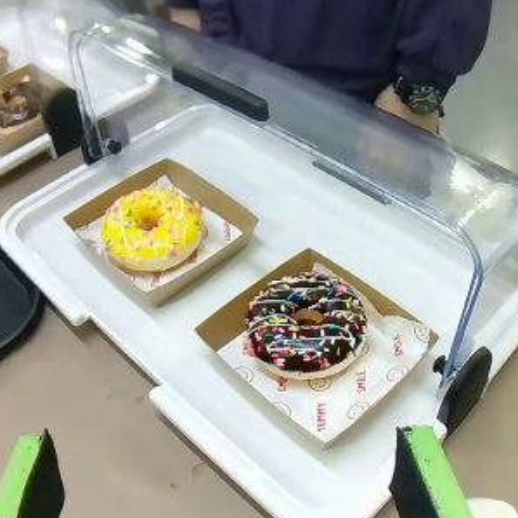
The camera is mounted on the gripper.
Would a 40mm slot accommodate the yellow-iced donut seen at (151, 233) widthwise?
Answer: no
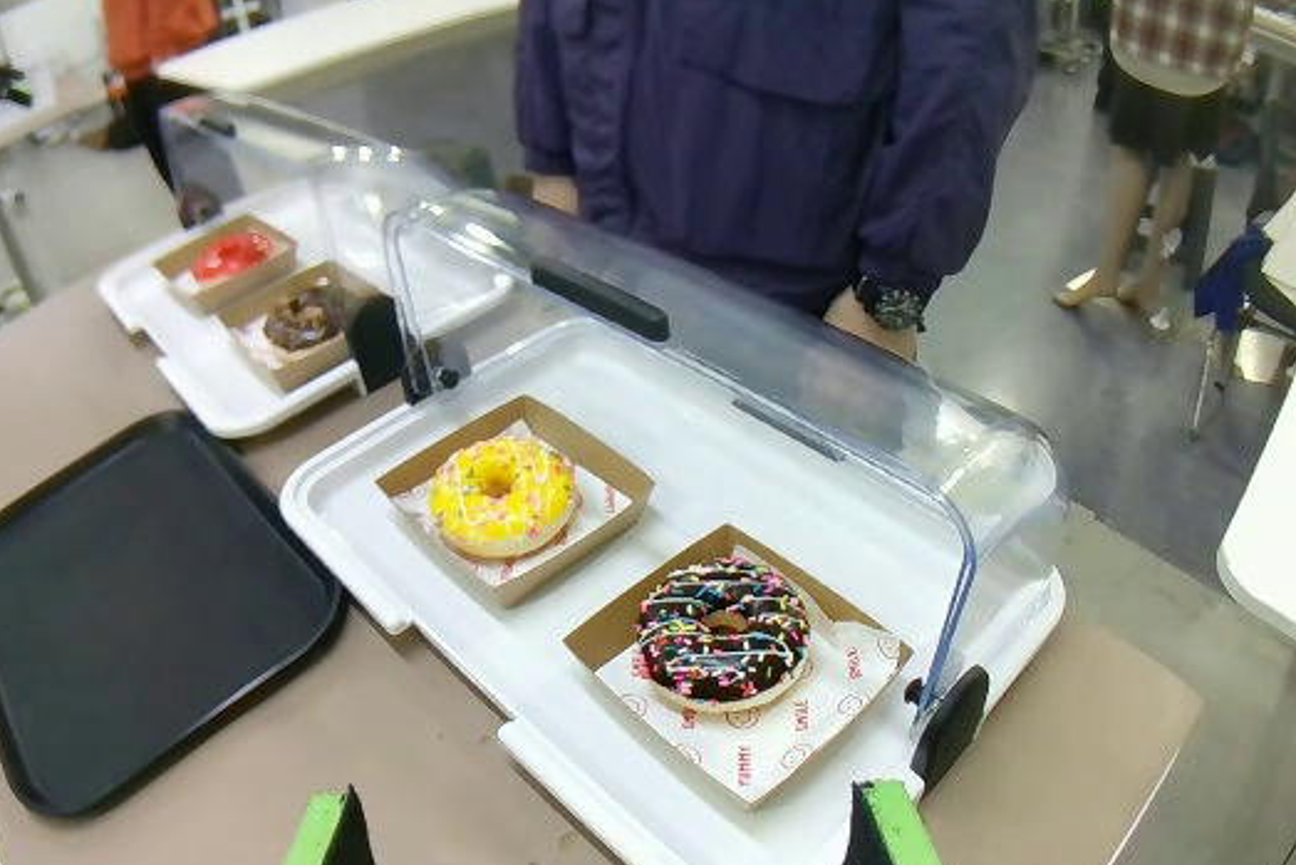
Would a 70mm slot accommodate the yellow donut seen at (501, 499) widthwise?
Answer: no
